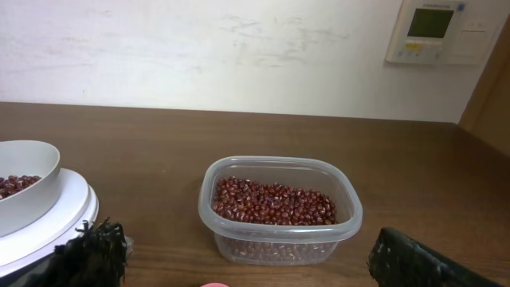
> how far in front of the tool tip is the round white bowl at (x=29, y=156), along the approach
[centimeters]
~19.1 cm
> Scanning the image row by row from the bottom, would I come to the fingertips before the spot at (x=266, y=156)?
yes
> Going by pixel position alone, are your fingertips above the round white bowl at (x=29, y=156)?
no
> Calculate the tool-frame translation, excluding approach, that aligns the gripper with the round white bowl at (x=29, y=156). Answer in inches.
left by 10.3 in; down by 2.6 in
